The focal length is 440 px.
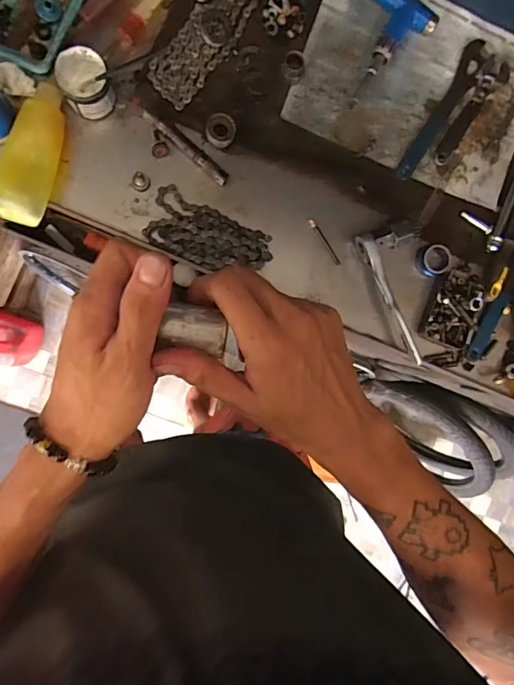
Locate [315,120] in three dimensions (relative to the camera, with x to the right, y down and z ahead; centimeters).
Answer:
(7.0, -26.6, 52.9)

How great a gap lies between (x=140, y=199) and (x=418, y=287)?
0.362 m

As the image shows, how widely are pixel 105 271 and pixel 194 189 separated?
29.3 cm

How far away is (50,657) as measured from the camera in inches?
9.08

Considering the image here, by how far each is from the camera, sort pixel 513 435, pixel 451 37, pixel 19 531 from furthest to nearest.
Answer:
pixel 513 435 > pixel 451 37 > pixel 19 531

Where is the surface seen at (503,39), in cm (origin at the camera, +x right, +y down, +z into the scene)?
(30.4, -37.3, 54.2)

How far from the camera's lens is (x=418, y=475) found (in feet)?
1.013

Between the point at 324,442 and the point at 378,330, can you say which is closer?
the point at 324,442

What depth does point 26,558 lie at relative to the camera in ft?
0.904

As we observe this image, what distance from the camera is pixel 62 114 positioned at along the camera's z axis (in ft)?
1.585

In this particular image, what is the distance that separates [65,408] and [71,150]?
383mm

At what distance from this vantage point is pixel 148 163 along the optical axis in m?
0.515

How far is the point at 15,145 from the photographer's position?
18.22 inches

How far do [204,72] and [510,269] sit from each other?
0.448 metres

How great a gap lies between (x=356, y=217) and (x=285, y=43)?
8.61 inches

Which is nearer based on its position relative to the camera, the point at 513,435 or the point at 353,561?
the point at 353,561

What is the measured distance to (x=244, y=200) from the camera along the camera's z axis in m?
0.527

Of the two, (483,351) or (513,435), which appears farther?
(513,435)

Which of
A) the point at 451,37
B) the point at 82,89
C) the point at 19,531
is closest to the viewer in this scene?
the point at 19,531

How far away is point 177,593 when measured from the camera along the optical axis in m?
0.259

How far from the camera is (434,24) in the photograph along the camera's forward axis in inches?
20.39

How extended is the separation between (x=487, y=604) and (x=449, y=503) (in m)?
0.071

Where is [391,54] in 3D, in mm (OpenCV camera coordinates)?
(161, -344, 527)
